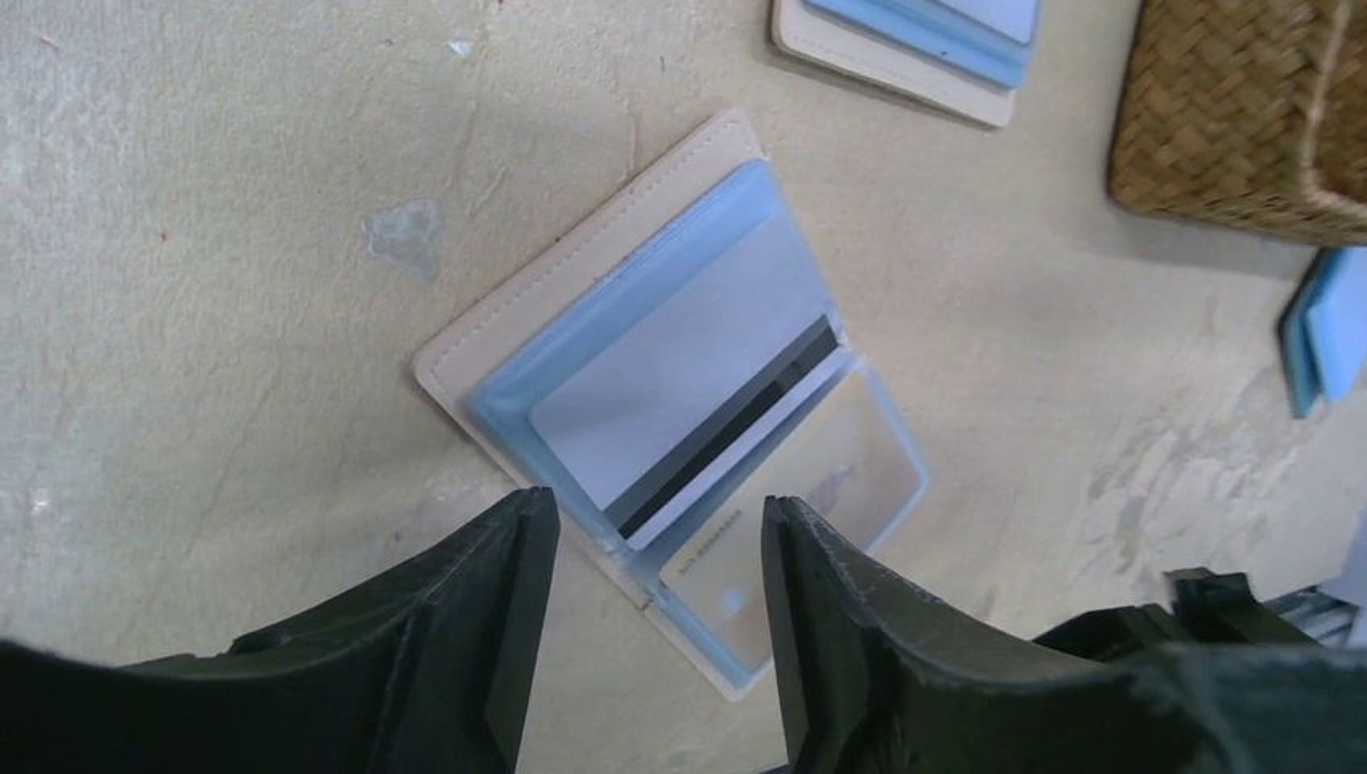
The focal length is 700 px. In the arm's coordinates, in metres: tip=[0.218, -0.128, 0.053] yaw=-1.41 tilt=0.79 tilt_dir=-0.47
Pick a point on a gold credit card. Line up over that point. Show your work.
Gold credit card: pixel (842, 466)
Going straight down, the gripper lands at: (591, 458)
Offset right in the picture ≈ 0.084 m
Offset up in the picture ≈ -0.017 m
Picture right, in the arm's axes = (cos(yaw), sin(yaw)) = (cos(-1.41), sin(-1.41)) = (0.160, -0.987)
Picture up, in the arm's axes = (-sin(yaw), cos(yaw)) = (0.987, 0.160)
Move = offset right · picture right + offset up · picture up = 0.084 · (0.160, -0.987) + (-0.017) · (0.987, 0.160) = (-0.003, -0.086) m
Target = tip + move = (0.218, -0.128) + (-0.003, -0.086) = (0.215, -0.214) m
Length of the move = √((-0.003)² + (-0.086)²) = 0.086 m
Lined up already (within 0.02 m)? 0.086 ≥ 0.02, so no
